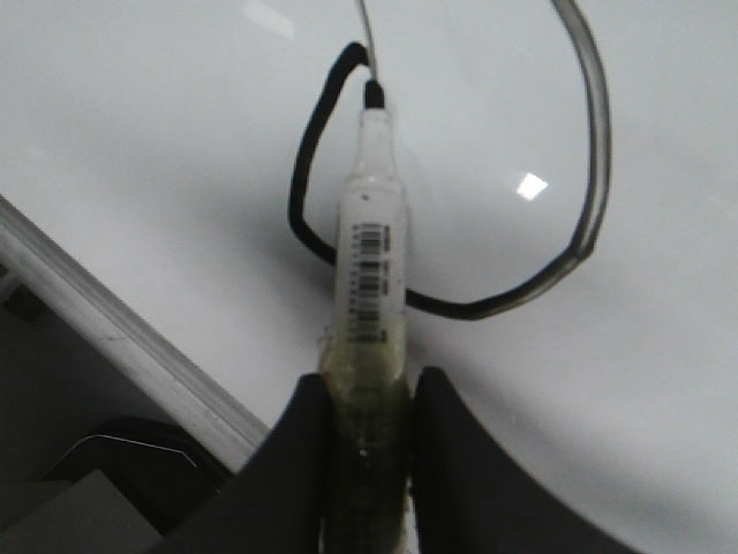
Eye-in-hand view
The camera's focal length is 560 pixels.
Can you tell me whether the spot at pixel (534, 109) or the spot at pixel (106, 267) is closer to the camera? spot at pixel (534, 109)
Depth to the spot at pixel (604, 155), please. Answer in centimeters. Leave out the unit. 10.9
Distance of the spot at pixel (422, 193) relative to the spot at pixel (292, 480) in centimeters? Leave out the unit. 7.0
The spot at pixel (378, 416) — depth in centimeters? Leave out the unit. 10.4
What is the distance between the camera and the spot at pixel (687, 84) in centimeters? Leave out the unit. 10.1
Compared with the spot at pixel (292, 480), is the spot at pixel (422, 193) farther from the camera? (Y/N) Y
